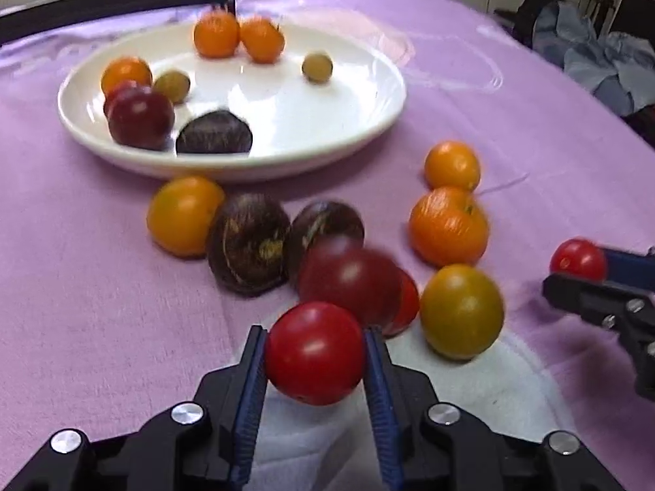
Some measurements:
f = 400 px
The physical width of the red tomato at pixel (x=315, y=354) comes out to 1.1 inches.
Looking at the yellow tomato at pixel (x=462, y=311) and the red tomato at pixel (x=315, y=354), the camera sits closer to the red tomato.
